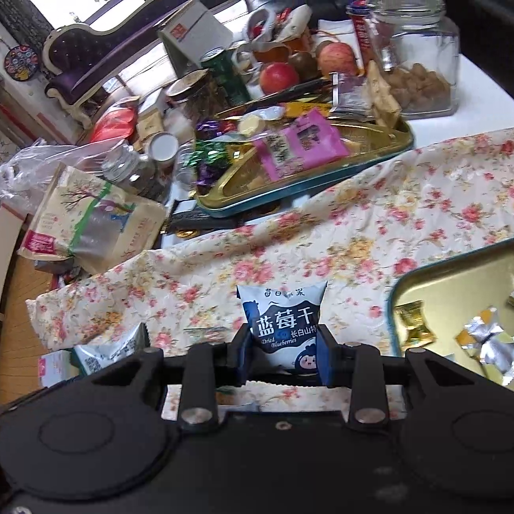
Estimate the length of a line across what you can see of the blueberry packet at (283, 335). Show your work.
Physical span ≈ 3.7 cm
Edges: (281, 291), (285, 372)
Span in pixels = √((285 − 281)² + (372 − 291)²) = 81 px
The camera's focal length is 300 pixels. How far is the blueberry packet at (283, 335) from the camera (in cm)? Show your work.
Depth = focal length × physical span ÷ span in pixels = 300 × 3.7 ÷ 81 = 13.7 cm
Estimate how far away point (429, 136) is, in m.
0.360
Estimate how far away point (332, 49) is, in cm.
41.7
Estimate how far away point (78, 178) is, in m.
0.396
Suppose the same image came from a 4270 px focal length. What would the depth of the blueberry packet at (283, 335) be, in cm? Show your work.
Depth = focal length × physical span ÷ span in pixels = 4270 × 3.7 ÷ 81 = 195.0 cm
